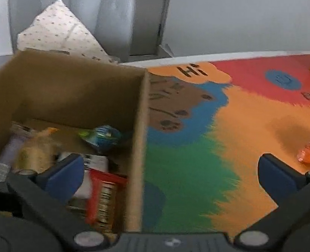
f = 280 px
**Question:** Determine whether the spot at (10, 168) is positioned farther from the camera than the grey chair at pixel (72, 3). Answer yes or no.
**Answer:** no

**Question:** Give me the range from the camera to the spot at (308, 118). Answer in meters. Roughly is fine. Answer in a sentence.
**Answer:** The spot at (308, 118) appears at a camera distance of 0.47 m.

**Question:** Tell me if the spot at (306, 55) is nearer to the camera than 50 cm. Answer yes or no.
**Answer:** no

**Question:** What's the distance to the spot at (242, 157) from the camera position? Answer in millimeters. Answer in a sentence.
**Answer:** From where the picture was taken, the spot at (242, 157) is about 365 mm away.

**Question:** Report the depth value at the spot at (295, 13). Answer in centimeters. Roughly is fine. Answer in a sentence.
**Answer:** The spot at (295, 13) lies at roughly 108 cm from the camera.

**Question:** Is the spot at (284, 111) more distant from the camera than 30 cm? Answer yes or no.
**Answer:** yes

